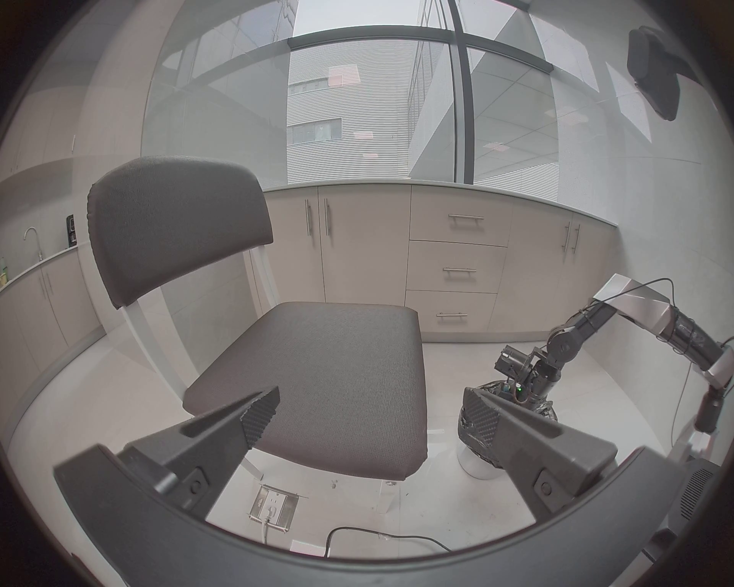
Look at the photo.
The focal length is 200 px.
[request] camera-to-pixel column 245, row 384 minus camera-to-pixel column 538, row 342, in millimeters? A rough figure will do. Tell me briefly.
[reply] Something like -727 mm.
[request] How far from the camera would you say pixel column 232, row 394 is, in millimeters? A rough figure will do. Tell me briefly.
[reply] 234 mm from the camera.
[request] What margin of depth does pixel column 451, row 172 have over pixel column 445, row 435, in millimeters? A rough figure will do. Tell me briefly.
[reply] About 574 mm.
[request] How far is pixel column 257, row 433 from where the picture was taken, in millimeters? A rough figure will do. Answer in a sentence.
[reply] Pixel column 257, row 433 sits about 70 mm away.
